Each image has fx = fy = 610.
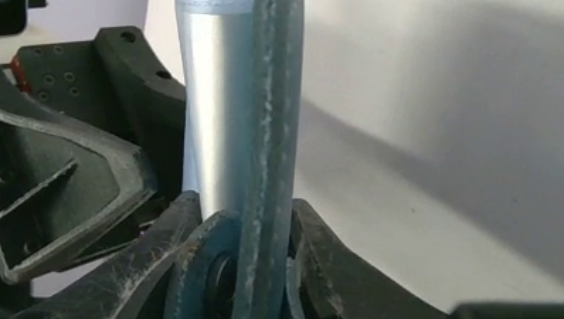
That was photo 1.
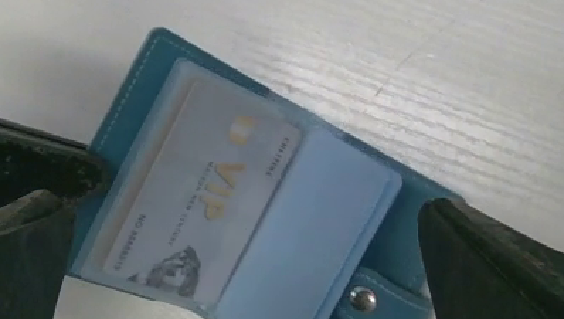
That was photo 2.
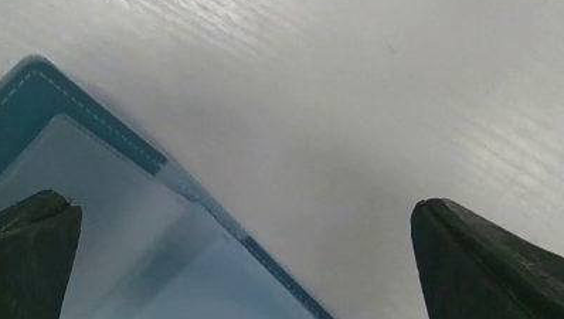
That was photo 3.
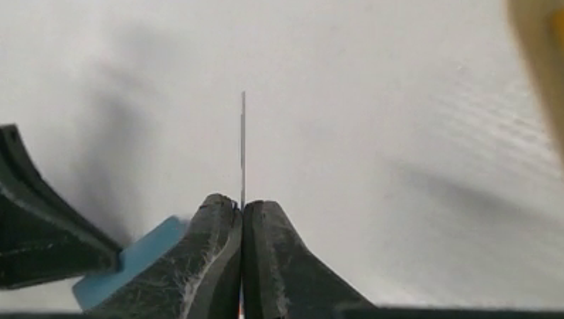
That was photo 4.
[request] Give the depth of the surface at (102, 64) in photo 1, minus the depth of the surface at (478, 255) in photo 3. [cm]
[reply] 17.8
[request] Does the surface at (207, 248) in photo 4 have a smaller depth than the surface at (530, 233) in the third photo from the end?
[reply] yes
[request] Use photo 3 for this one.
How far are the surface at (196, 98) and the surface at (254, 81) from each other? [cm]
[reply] 2.0
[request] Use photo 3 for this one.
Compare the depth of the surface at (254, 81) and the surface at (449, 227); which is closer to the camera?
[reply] surface at (449, 227)
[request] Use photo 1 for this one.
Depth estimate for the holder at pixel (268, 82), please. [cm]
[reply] 9.9
